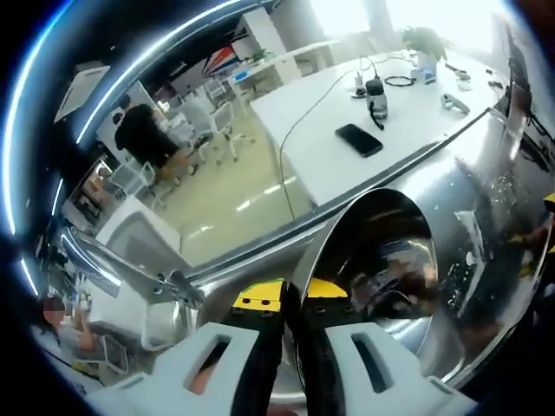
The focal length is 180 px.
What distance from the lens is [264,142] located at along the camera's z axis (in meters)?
2.446

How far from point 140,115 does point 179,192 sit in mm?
1407

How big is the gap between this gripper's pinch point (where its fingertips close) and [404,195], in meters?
0.137

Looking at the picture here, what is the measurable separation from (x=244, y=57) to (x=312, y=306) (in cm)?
571.6

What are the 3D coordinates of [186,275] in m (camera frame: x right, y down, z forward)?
(-0.249, 0.194, 0.392)

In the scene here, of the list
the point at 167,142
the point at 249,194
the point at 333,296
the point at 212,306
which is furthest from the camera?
the point at 167,142

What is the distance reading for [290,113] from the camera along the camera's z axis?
805 millimetres

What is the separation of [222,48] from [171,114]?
111.31 inches

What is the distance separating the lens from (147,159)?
2.122 m

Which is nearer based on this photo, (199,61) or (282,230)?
(282,230)

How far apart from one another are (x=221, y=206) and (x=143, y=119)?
1.663m

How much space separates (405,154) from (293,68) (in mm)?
3454

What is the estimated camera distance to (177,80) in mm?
3548

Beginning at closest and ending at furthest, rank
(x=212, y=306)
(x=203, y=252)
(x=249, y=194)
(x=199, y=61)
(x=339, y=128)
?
1. (x=212, y=306)
2. (x=339, y=128)
3. (x=203, y=252)
4. (x=249, y=194)
5. (x=199, y=61)

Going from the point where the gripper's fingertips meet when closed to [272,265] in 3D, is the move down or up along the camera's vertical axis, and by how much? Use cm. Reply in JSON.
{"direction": "down", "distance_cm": 8.1}

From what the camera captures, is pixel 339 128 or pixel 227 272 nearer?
pixel 227 272

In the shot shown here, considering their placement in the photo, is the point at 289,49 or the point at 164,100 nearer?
the point at 164,100

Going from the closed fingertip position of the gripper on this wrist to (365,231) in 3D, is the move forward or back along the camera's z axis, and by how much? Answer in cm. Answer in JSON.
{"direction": "forward", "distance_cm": 3.9}

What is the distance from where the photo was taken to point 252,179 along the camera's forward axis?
6.689 feet

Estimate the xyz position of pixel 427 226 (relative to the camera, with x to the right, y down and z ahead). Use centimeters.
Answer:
(16.3, 3.1, 16.1)

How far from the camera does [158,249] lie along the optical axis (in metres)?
0.550

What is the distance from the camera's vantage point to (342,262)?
0.159 m

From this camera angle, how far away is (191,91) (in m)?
3.970

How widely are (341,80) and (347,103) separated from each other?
1.230 ft

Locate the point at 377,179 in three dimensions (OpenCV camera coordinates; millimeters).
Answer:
(187, -39, 331)

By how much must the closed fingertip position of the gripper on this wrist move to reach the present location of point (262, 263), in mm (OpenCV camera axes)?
(-40, 80, 229)

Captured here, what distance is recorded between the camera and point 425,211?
25.9 centimetres
